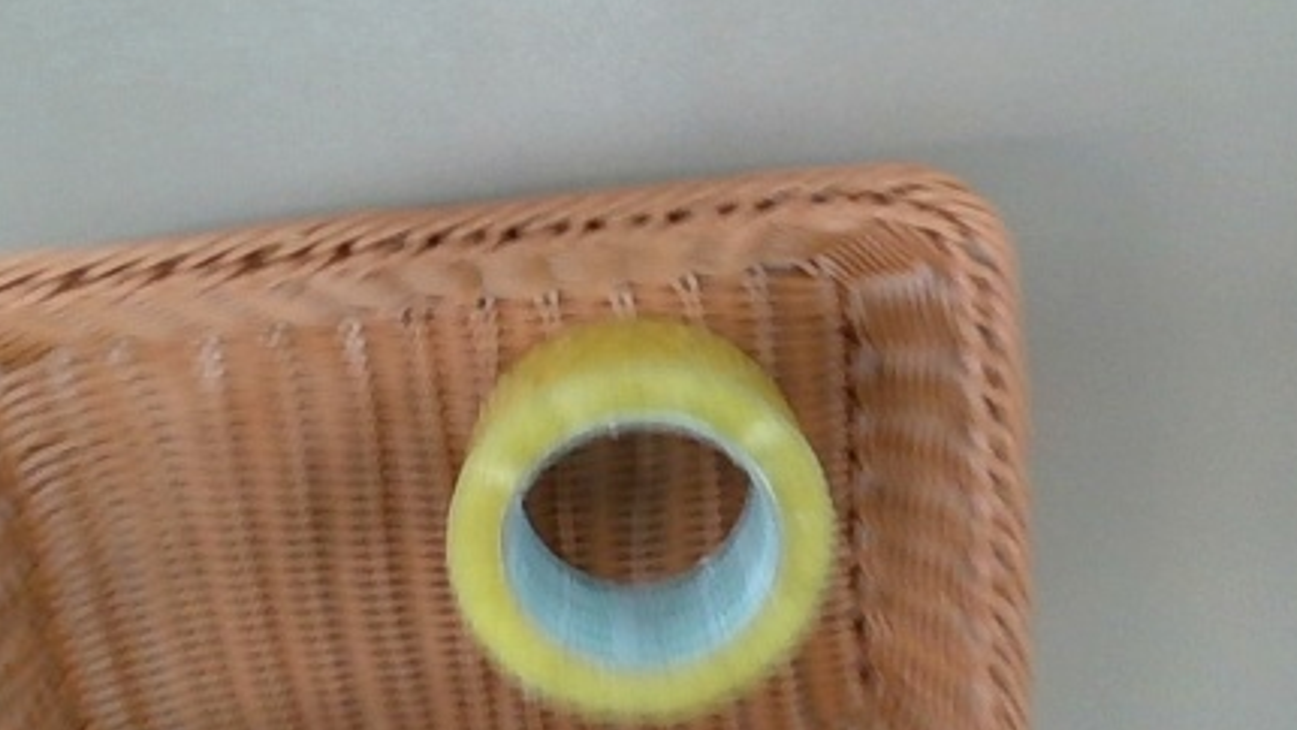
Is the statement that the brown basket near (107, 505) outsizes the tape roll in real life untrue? no
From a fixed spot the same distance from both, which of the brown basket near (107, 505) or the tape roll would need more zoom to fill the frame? the tape roll
